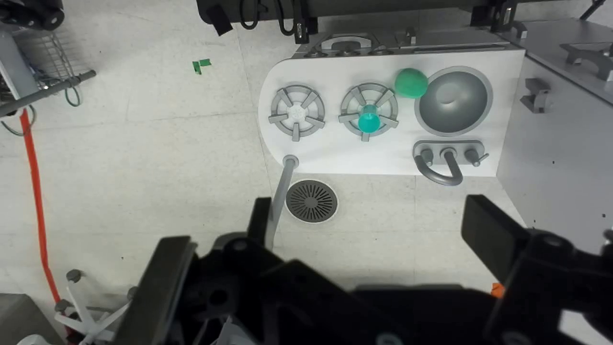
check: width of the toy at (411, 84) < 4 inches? yes
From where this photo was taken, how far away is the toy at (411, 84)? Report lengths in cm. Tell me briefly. From the lens, the toy at (411, 84) is about 76.2 centimeters away.
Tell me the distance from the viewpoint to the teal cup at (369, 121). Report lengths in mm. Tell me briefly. Looking through the camera, the teal cup at (369, 121) is about 819 millimeters away.
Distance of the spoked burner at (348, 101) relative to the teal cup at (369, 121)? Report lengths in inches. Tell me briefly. Between the teal cup at (369, 121) and the spoked burner at (348, 101), the distance is 2.8 inches.
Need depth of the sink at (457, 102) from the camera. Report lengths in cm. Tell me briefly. The sink at (457, 102) appears at a camera distance of 80.9 centimeters.
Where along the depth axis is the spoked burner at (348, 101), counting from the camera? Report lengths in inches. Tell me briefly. The camera sees the spoked burner at (348, 101) at a depth of 33.0 inches.
